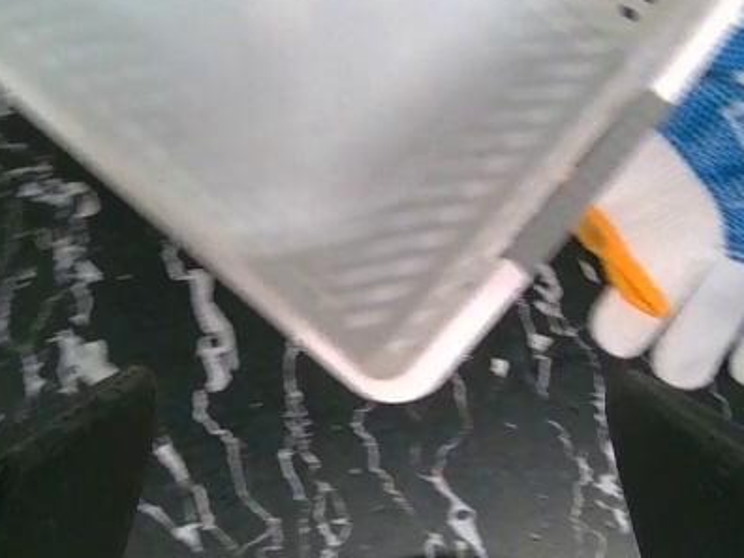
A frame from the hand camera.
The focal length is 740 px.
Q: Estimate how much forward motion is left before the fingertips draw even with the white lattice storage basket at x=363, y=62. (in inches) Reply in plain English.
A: Depth-wise, along the approach, the white lattice storage basket at x=363, y=62 lies in front of the fingers by 8.2 inches.
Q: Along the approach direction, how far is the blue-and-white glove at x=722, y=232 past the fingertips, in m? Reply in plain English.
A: The blue-and-white glove at x=722, y=232 lies ahead of the gripper tips, along the gripper axis, by 0.143 metres.
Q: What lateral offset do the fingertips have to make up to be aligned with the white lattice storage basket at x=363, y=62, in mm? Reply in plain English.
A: The side offset from the fingertips to the white lattice storage basket at x=363, y=62 works out to 10 millimetres to the left.
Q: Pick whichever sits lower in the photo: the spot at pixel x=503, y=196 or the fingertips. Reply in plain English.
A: In the photo, the fingertips appear lower than the spot at pixel x=503, y=196.
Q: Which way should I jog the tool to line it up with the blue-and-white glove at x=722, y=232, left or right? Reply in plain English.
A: The blue-and-white glove at x=722, y=232 lies to the gripper's right.
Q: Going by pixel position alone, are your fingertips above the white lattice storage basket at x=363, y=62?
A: No.
